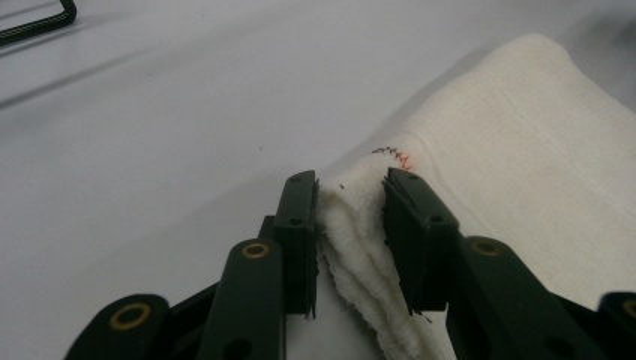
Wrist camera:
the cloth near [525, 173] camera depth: 12 cm.
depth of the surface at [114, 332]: 5 cm.
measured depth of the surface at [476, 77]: 13 cm.
